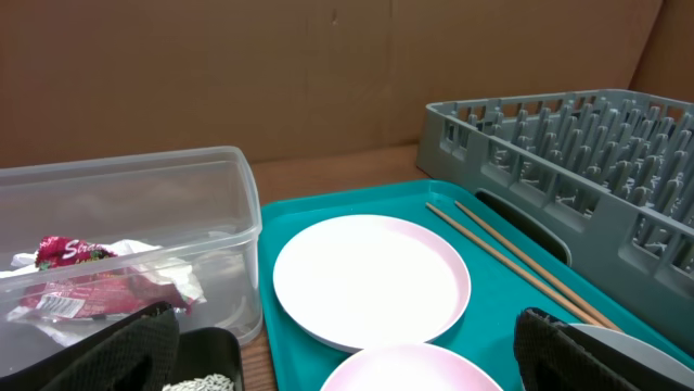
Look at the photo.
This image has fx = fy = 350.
Q: Would lining up on the pink plate at (407, 368) mean heading right? Yes or no?
A: Yes
Q: Where does the white plate at (369, 276) sit laterally compared with the fingertips?
A: Right 0.9 inches
Q: In the gripper's frame, what's the up/down move from the current aim to the pink plate at (407, 368)?
A: Down 5.3 inches
Q: Along the approach axis only, how far from the fingertips to the white plate at (369, 276)?
A: Approximately 8.5 inches
Q: Robot, how far forward along the tool axis is the pink plate at (407, 368) from your fingertips?
A: Approximately 3.5 inches
